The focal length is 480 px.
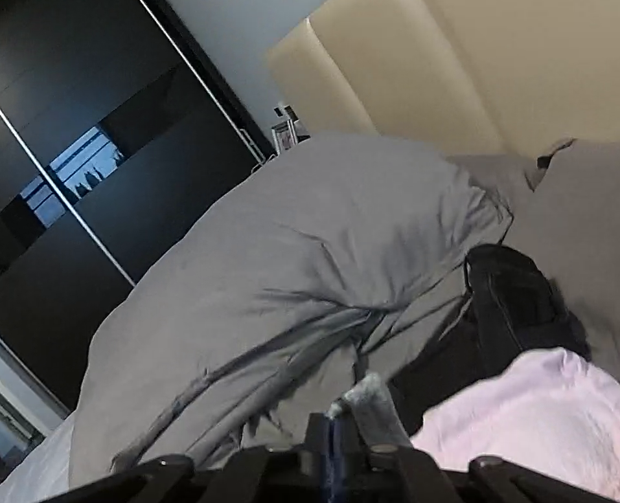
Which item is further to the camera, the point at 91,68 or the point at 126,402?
the point at 91,68

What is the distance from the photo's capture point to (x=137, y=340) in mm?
863

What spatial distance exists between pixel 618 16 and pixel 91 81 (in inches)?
91.88

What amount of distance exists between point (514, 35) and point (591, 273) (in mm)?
435

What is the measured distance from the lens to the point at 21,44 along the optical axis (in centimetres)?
202.2

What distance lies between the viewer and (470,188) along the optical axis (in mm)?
741

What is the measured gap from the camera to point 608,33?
1.765ft

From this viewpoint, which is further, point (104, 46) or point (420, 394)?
point (104, 46)

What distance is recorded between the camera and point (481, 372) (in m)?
0.563

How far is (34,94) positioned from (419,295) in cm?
225.8

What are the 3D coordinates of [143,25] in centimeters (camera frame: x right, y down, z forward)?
(-87.2, -120.0, 223.9)

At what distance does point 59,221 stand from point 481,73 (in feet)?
6.959

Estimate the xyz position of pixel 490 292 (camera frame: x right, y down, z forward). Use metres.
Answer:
(0.187, 0.040, 0.479)

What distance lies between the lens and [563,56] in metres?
0.639

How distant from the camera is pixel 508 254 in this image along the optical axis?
501mm

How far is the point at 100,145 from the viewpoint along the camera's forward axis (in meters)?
2.252

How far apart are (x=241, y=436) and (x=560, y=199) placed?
0.573 m

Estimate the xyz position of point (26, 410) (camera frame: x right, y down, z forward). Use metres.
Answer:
(-1.546, 0.804, 2.184)

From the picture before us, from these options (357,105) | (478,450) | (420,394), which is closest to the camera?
(478,450)

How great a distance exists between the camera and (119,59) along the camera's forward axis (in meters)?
2.224

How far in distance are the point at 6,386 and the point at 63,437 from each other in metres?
1.178

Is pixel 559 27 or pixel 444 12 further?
pixel 444 12

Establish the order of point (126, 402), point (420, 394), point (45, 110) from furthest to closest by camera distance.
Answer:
point (45, 110), point (126, 402), point (420, 394)
